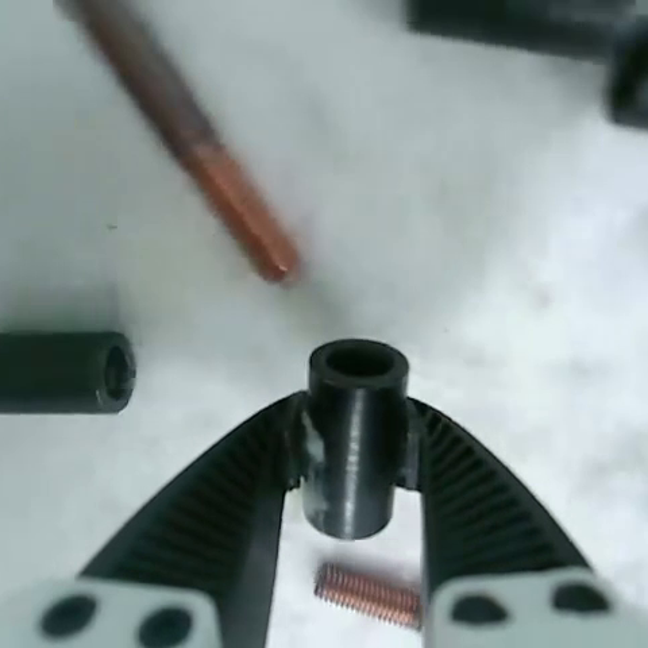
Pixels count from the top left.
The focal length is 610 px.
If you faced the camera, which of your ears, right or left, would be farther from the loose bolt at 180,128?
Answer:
Left
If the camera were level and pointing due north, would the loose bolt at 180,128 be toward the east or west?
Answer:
West
